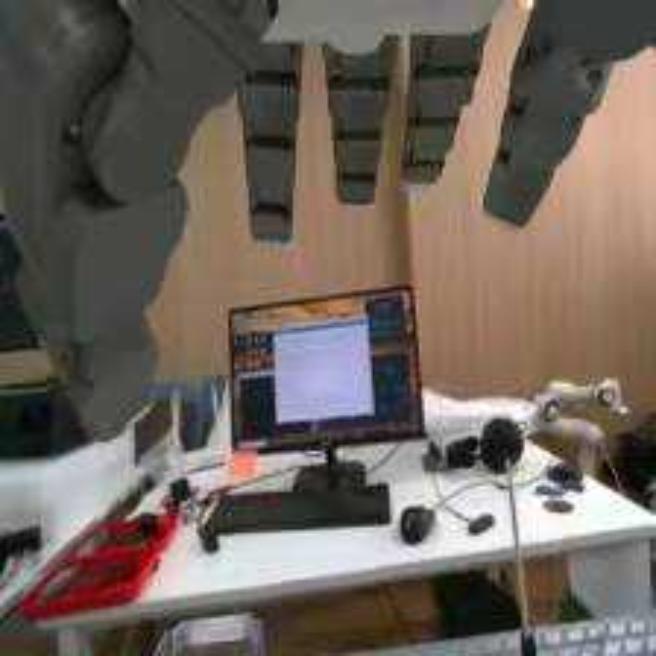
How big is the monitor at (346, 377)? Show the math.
True size ≈ 51.2 cm
Edge pixels: (232, 387), (416, 372)
Apparent size = √((416 − 232)² + (387 − 372)²) = 185 px
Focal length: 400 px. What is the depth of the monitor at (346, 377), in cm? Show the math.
Distance from the camera = focal length × true size ÷ apparent size = 400 × 51.2 ÷ 185 = 110.7 cm
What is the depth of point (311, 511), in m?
0.932
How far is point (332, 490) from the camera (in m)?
1.018
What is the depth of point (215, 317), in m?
2.682
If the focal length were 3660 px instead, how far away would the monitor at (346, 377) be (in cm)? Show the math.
Distance from the camera = focal length × true size ÷ apparent size = 3660 × 51.2 ÷ 185 = 1012.9 cm
